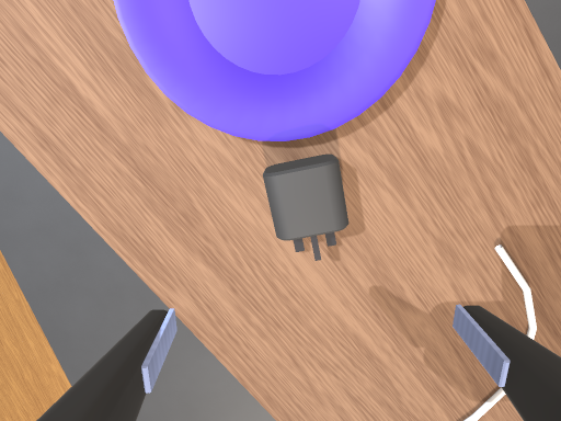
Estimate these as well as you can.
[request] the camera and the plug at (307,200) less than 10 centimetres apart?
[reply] No
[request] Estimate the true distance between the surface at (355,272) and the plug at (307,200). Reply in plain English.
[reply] About 8.0 centimetres, straight-line.
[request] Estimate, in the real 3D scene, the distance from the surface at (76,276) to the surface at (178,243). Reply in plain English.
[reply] Approximately 8.3 centimetres.
